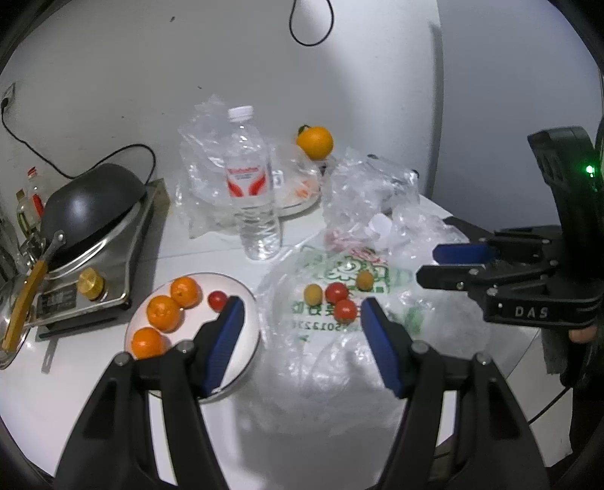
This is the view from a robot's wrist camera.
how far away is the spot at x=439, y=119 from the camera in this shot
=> 28.7 inches
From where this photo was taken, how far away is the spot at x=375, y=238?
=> 11.9 inches
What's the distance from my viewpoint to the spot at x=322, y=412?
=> 6.7 inches
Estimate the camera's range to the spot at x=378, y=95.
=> 24.1 inches
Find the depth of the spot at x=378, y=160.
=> 12.6 inches
